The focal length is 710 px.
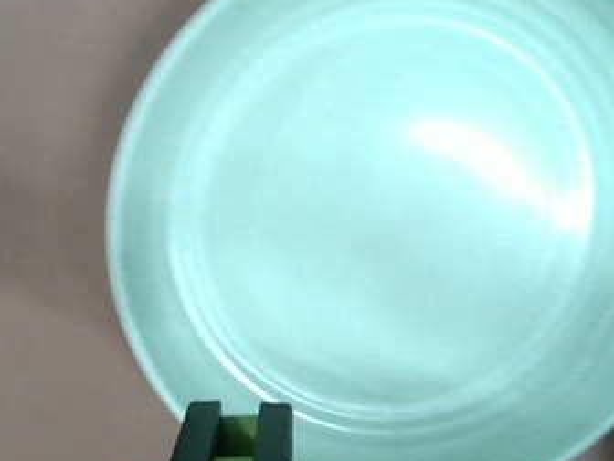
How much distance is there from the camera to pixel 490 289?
0.852ft

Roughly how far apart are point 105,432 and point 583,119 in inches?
8.07

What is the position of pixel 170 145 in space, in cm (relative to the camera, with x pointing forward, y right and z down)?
(22.5, -4.4, -2.7)

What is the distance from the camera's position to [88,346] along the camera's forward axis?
0.254m

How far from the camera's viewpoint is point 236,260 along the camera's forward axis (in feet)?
0.806

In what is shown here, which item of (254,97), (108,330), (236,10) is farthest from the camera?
(108,330)

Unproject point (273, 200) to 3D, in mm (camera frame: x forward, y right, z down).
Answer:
(242, -12, -10)

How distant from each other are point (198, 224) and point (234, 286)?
0.084 ft

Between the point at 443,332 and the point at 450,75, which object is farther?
the point at 443,332

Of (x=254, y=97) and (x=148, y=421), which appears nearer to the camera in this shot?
(x=254, y=97)

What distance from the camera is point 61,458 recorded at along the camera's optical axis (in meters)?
0.264

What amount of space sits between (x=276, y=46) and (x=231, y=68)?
0.016 metres

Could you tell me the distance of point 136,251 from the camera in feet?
0.739

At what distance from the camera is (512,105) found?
0.796ft

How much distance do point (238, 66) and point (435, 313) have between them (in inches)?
4.44

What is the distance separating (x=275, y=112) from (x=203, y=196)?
0.037 meters

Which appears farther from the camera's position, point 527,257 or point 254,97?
point 527,257

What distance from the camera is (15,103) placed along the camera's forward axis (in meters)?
0.230

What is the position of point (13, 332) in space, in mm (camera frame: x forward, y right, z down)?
(250, -105, 36)

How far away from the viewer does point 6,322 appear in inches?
9.79

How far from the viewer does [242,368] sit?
251 mm

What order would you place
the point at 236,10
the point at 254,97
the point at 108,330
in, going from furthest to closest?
1. the point at 108,330
2. the point at 254,97
3. the point at 236,10

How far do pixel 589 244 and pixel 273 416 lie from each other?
0.153 meters
